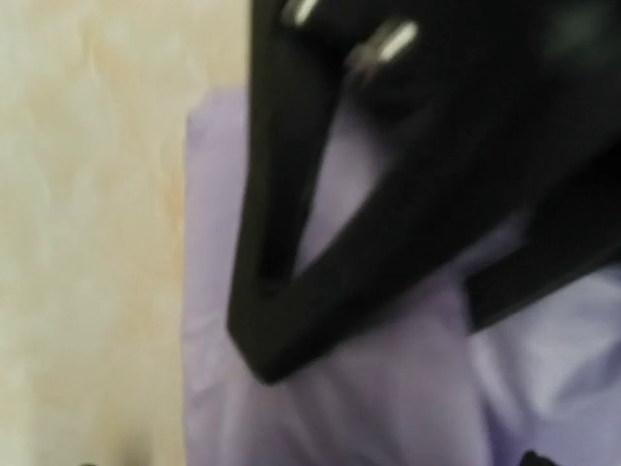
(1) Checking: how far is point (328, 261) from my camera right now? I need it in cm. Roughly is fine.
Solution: Its depth is about 7 cm.
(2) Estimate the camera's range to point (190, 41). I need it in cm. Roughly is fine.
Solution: 14 cm from the camera.
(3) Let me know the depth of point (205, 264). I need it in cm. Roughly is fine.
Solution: It's about 13 cm away.
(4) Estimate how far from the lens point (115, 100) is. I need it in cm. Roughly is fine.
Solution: 13 cm, roughly.
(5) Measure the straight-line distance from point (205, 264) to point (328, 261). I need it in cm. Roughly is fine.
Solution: Looks like 6 cm.
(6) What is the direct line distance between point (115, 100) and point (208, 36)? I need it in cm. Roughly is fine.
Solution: About 4 cm.
